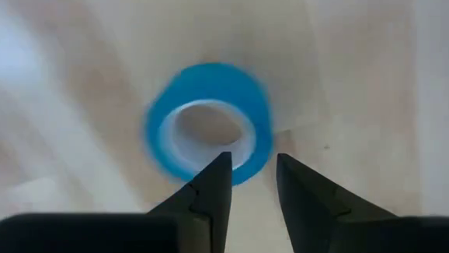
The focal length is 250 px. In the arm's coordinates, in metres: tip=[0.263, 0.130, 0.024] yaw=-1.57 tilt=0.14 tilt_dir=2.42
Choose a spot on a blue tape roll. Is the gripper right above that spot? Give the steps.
Blue tape roll: pixel (214, 82)
Going straight down, the gripper lands at: (256, 144)
Error right in the image ≈ -0.022 m
Error up in the image ≈ 0.027 m
Image right, in the arm's axes = (cos(yaw), sin(yaw)) = (cos(-1.57), sin(-1.57)) = (0.001, -1.000)
Image up, in the arm's axes = (-sin(yaw), cos(yaw)) = (1.000, 0.001)
Move = error right × image right + error up × image up = -0.022 × (0.001, -1.000) + 0.027 × (1.000, 0.001) = (0.027, 0.022) m
Target = tip + move = (0.263, 0.130) + (0.027, 0.022) = (0.290, 0.152) m
Length of the move = √(0.027² + 0.022²) = 0.035 m
Lined up (within 0.02 m)? 0.035 ≥ 0.02, so no
